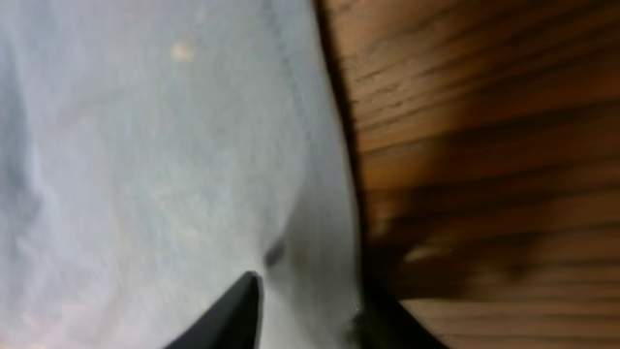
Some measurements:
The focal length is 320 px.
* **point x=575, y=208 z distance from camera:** 6.9 centimeters
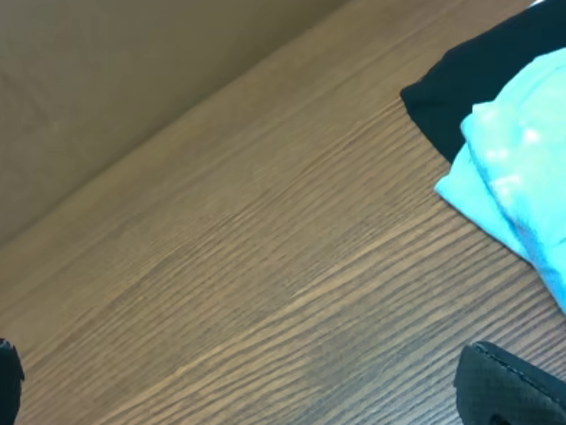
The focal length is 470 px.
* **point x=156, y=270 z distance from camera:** 40.6 centimeters
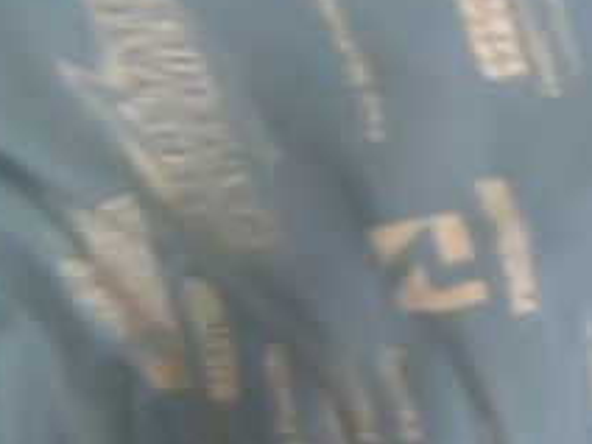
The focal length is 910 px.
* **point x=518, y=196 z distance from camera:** 36.1 centimeters
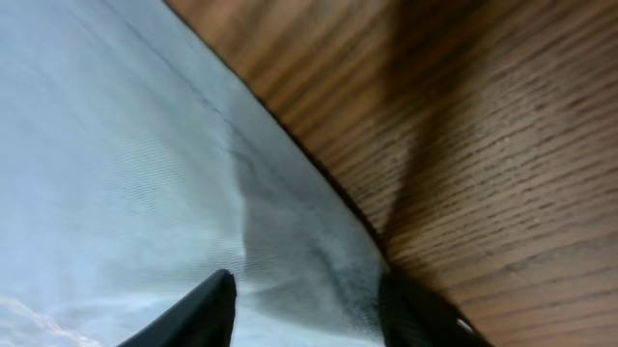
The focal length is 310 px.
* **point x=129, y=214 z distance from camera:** 11.5 centimeters
